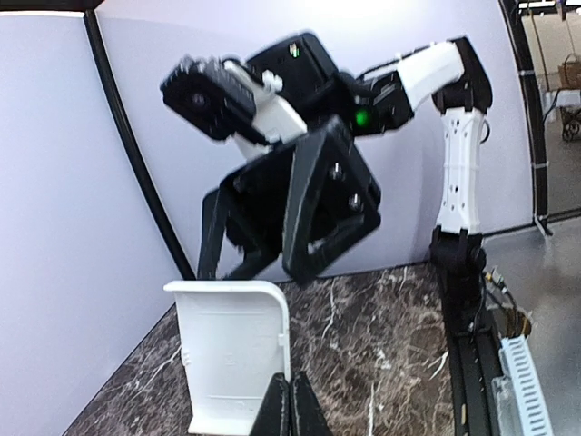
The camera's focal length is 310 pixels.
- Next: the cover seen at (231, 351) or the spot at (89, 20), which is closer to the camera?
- the cover seen at (231, 351)
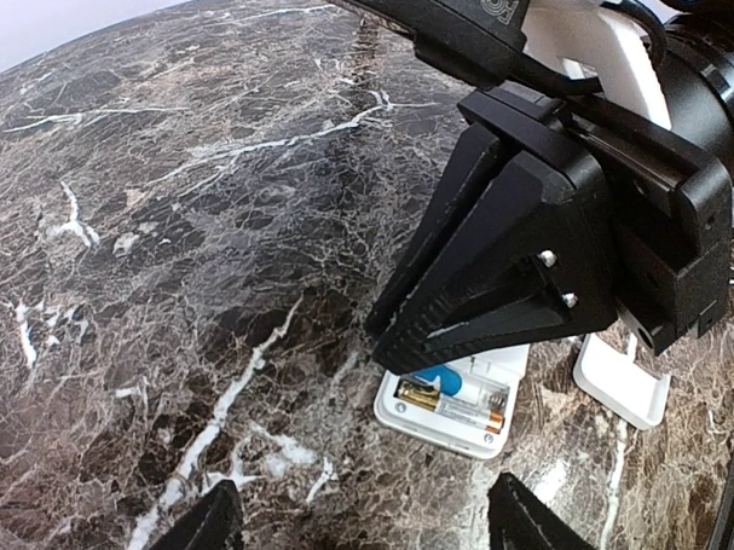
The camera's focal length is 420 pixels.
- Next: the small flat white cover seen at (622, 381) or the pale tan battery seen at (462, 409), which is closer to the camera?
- the pale tan battery
